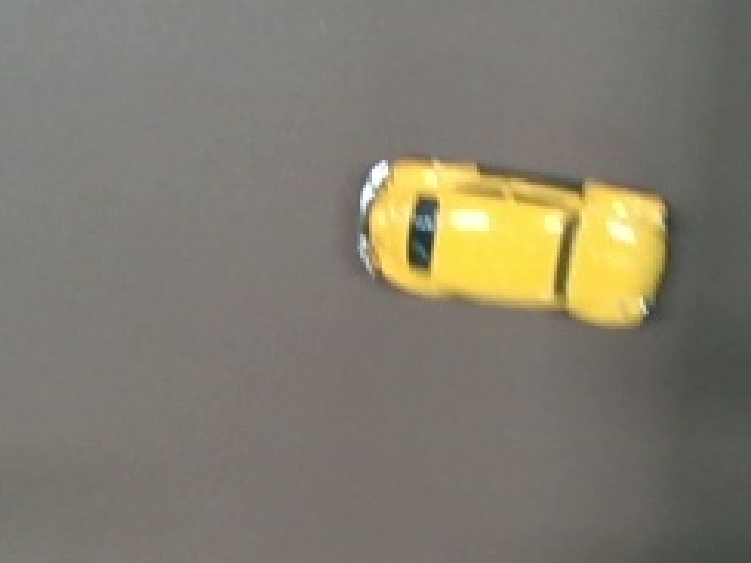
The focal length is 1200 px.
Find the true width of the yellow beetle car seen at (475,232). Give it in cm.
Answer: 4.6
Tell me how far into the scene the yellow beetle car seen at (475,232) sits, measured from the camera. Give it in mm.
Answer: 406
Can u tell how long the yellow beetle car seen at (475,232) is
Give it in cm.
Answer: 11.0
